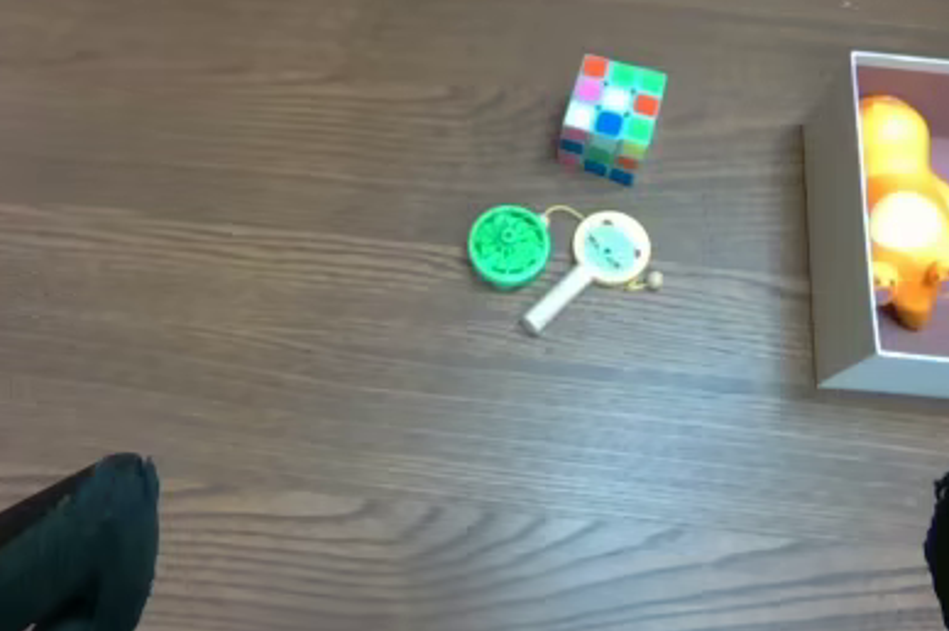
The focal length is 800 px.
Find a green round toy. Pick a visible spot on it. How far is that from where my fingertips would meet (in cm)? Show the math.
Where the fingertips would meet: at (541, 496), depth ≈ 9.5 cm
Green round toy: at (509, 236), depth ≈ 50.6 cm
Forward = object depth - fingertip depth = 50.6 - 9.5 = 41.1 cm
Right of the fingertips ≈ -2.4 cm
Down from the fingertips ≈ -2.1 cm
Straight-line distance = √(forward² + right² + down²) = √(41.1² + (-2.4)² + (-2.1)²) = 41.2 cm
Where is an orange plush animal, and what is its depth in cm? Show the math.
Location: (918, 211)
Edge pixels: (915, 110), (931, 302)
Size in pixels = √((931 - 915)² + (302 - 110)²) = 193 px
Actual size ≈ 12.4 cm
Depth = focal length × actual size / size in pixels = 800 × 12.4 / 193 = 51.4 cm
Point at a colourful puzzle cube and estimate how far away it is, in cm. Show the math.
Location: (620, 91)
Edge pixels: (596, 175), (626, 64)
Size in pixels = √((626 - 596)² + (175 - 64)²) = 115 px
Actual size ≈ 7.6 cm
Depth = focal length × actual size / size in pixels = 800 × 7.6 / 115 = 52.9 cm
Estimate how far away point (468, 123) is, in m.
0.561
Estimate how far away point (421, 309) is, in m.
0.507
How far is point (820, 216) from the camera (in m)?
0.519
